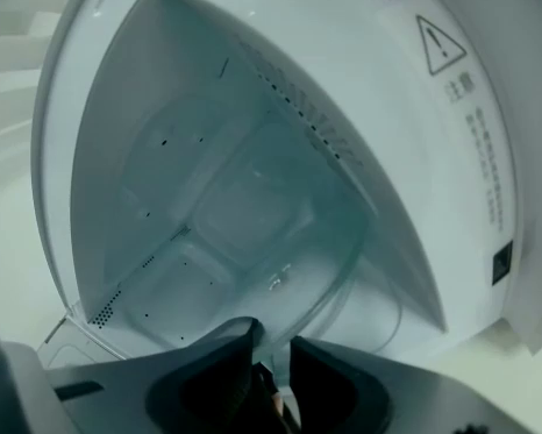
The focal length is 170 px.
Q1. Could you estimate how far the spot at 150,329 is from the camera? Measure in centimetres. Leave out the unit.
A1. 18.1

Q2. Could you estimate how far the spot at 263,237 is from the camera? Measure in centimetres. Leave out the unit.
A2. 33.8

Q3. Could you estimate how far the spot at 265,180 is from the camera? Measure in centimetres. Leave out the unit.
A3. 30.0

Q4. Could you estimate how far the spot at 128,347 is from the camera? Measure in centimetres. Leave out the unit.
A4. 14.1

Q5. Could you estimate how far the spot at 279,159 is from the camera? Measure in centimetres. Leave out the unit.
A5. 28.4

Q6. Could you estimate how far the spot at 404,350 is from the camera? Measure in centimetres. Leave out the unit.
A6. 6.7

